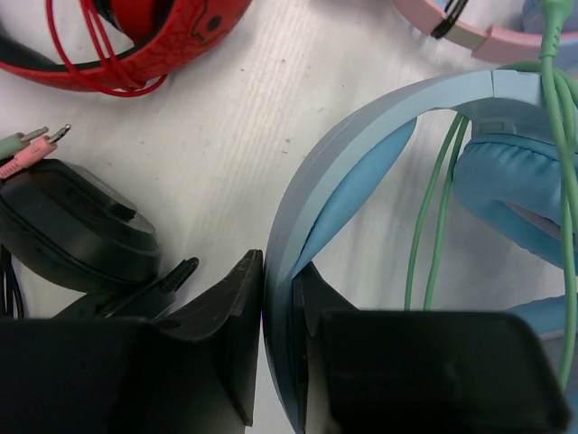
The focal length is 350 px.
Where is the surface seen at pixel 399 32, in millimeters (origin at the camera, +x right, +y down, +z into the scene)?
(73, -127, 235)

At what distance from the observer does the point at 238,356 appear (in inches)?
3.21

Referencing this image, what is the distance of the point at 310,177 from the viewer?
0.117 metres

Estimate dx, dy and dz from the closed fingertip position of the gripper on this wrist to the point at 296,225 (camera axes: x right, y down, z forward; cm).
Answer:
(0.7, -1.5, -3.8)

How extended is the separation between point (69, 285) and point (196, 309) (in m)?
0.117

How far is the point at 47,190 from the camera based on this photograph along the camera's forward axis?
6.75 inches

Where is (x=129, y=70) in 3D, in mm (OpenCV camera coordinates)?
(-85, -79, 183)

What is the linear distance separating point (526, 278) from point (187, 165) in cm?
25.7

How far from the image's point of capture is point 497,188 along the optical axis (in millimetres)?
150

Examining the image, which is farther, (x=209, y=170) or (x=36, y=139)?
(x=209, y=170)

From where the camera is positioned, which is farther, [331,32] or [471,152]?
[331,32]

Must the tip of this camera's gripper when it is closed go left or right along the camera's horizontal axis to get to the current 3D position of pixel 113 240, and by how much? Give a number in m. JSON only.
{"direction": "left", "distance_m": 0.082}

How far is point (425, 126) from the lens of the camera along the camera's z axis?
0.242m

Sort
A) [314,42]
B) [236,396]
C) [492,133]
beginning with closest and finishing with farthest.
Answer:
[236,396] → [492,133] → [314,42]

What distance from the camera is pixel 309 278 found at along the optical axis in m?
0.109

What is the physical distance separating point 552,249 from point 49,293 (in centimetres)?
28.9

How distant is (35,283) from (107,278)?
9.9 cm

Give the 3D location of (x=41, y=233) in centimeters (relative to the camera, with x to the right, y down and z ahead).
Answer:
(-11.7, 0.6, 16.3)

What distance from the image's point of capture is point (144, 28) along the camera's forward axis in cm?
17.3

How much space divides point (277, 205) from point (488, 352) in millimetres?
212

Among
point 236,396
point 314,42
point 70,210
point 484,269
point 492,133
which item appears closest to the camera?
point 236,396

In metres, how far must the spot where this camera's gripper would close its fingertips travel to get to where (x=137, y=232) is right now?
0.087

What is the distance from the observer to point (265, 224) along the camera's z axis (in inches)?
9.48

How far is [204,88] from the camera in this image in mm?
230

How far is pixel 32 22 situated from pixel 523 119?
0.277 meters

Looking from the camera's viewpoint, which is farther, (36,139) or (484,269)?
(484,269)

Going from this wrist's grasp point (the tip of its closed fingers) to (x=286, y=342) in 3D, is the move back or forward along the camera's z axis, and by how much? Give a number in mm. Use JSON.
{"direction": "back", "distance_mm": 30}
